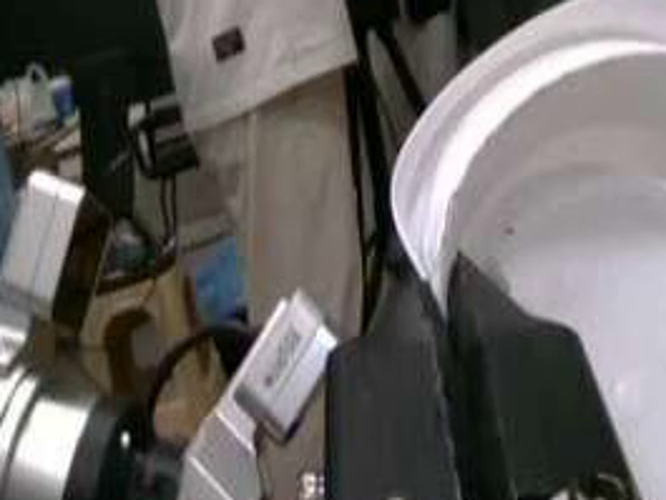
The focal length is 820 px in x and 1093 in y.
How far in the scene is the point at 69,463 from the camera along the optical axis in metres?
0.308

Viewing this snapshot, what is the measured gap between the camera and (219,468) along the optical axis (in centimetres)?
30.0

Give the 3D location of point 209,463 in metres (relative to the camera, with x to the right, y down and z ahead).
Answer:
(-0.046, 0.060, 0.301)

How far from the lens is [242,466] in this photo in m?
0.301

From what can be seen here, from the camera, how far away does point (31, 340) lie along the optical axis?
1.088 feet

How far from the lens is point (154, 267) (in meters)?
2.163

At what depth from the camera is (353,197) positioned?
1.264 m

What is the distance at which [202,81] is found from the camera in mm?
1209

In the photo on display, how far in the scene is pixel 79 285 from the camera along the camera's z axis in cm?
35.4

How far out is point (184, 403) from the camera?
2249mm
